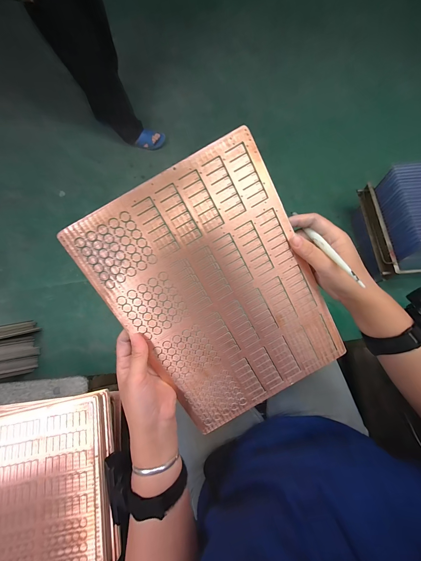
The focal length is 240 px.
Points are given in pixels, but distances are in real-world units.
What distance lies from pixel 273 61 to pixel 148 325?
2.08 meters

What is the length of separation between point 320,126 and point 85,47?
131.4 cm

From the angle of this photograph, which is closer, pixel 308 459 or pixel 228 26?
pixel 308 459

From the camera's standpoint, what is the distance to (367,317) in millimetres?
307

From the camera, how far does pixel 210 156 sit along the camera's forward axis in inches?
10.58

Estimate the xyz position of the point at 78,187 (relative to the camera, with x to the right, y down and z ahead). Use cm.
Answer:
(-74.3, -52.5, 134.9)

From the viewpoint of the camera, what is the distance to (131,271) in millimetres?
285

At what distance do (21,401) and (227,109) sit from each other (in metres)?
1.75

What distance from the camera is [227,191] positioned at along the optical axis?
279 mm

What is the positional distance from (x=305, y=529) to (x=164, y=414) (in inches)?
6.73

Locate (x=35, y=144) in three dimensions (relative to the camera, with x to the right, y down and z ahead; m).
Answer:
(-0.994, -0.775, 1.366)

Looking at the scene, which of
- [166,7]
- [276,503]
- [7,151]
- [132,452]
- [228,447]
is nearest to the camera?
[276,503]

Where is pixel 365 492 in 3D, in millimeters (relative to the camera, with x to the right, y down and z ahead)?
(139, 191, 216)

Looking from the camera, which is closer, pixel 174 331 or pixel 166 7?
pixel 174 331

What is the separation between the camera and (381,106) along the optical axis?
1354 mm

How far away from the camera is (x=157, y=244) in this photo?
281 mm

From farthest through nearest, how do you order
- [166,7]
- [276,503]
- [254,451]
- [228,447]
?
[166,7] > [228,447] > [254,451] > [276,503]

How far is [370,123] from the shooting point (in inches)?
55.26

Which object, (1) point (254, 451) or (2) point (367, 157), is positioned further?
(2) point (367, 157)

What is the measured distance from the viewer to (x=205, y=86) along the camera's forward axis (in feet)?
5.00

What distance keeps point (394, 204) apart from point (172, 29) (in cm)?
190.7

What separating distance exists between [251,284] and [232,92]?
5.654 feet

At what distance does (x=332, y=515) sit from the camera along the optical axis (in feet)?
0.68
